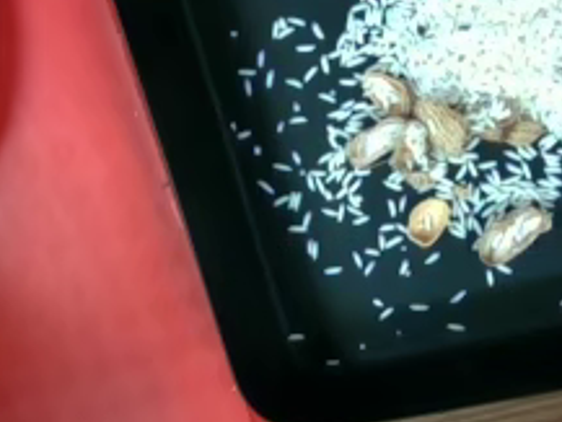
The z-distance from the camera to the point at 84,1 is 32.7cm.
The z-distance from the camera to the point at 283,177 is 31.8cm.
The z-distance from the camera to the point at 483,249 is 30.2cm.
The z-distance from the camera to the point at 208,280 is 30.0cm.
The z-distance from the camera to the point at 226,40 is 31.5cm.
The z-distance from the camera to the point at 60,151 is 34.1cm.
